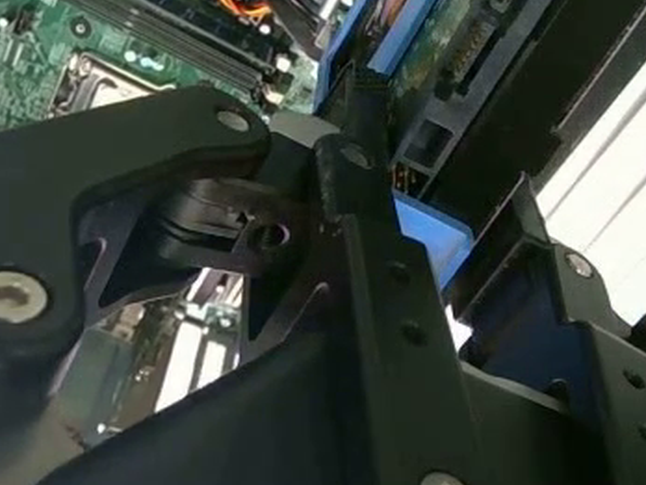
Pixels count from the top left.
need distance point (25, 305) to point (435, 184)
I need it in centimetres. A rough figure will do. roughly 9 centimetres
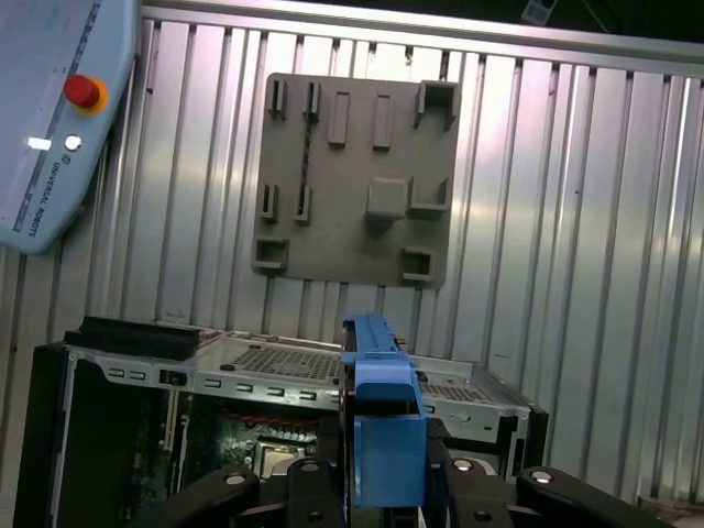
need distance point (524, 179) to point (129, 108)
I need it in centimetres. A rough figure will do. roughly 44 centimetres
